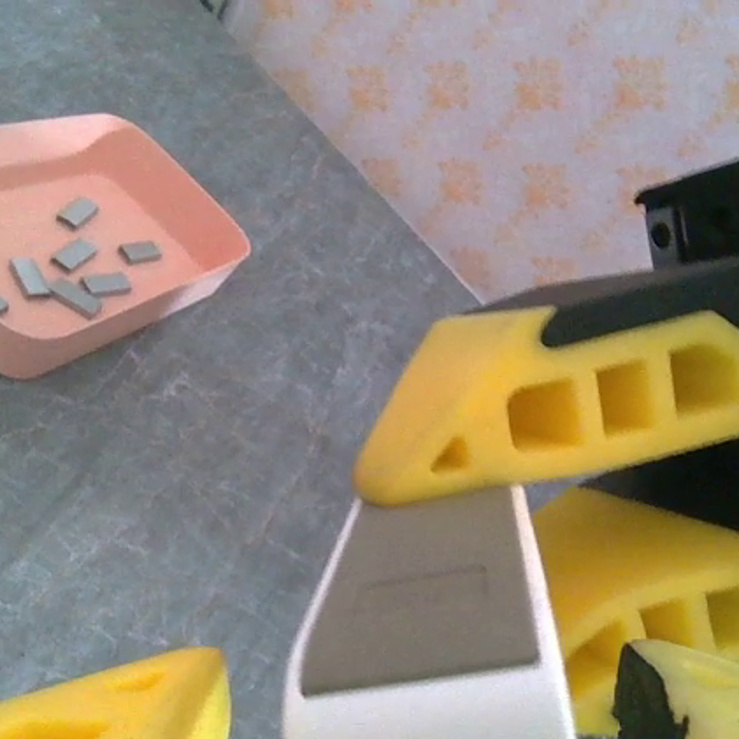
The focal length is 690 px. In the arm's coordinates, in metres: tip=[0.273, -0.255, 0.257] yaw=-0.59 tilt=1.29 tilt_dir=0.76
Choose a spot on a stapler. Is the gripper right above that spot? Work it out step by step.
Stapler: pixel (425, 632)
Going straight down, the gripper lands at: (421, 678)
Error right in the image ≈ -0.014 m
Error up in the image ≈ -0.007 m (measured in the arm's xy plane; from this camera angle, the point appears above the landing spot)
Image right, in the arm's axes = (cos(yaw), sin(yaw)) = (cos(-0.59), sin(-0.59)) = (0.831, -0.556)
Image up, in the arm's axes = (-sin(yaw), cos(yaw)) = (0.556, 0.831)
Move = error right * image right + error up * image up = -0.014 * (0.831, -0.556) + (-0.007) * (0.556, 0.831) = (-0.016, 0.002) m
Target = tip + move = (0.273, -0.255) + (-0.016, 0.002) = (0.257, -0.253) m
Length of the move = sqrt((-0.016)^2 + 0.002^2) = 0.016 m
Lined up (within 0.02 m)? 0.016 < 0.02, so yes
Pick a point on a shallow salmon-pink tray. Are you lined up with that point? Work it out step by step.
Shallow salmon-pink tray: pixel (123, 330)
Going straight down, the gripper lands at: (421, 678)
Error right in the image ≈ -0.048 m
Error up in the image ≈ 0.270 m
Image right, in the arm's axes = (cos(yaw), sin(yaw)) = (cos(-0.59), sin(-0.59)) = (0.831, -0.556)
Image up, in the arm's axes = (-sin(yaw), cos(yaw)) = (0.556, 0.831)
Move = error right * image right + error up * image up = -0.048 * (0.831, -0.556) + 0.270 * (0.556, 0.831) = (0.110, 0.251) m
Target = tip + move = (0.273, -0.255) + (0.110, 0.251) = (0.383, -0.004) m
Length of the move = sqrt(0.110^2 + 0.251^2) = 0.274 m
Lined up (within 0.02 m)? 0.274 >= 0.02, so no
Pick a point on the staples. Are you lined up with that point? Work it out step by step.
Staples: pixel (74, 255)
Going straight down, the gripper lands at: (421, 678)
Error right in the image ≈ -0.091 m
Error up in the image ≈ 0.316 m
Image right, in the arm's axes = (cos(yaw), sin(yaw)) = (cos(-0.59), sin(-0.59)) = (0.831, -0.556)
Image up, in the arm's axes = (-sin(yaw), cos(yaw)) = (0.556, 0.831)
Move = error right * image right + error up * image up = -0.091 * (0.831, -0.556) + 0.316 * (0.556, 0.831) = (0.100, 0.313) m
Target = tip + move = (0.273, -0.255) + (0.100, 0.313) = (0.373, 0.058) m
Length of the move = sqrt(0.100^2 + 0.313^2) = 0.329 m
Lined up (within 0.02 m)? 0.329 >= 0.02, so no
